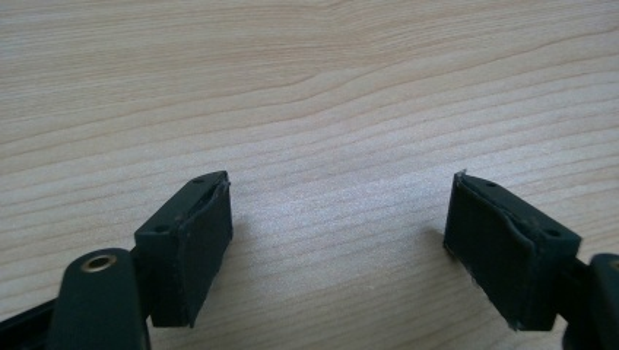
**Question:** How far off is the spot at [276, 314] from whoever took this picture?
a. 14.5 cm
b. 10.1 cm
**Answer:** b.

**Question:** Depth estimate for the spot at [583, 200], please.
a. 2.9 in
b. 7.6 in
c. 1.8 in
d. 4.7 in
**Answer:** d.

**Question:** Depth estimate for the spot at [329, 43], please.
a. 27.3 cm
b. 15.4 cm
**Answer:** b.

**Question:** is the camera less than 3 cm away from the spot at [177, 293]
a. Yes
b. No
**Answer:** b.

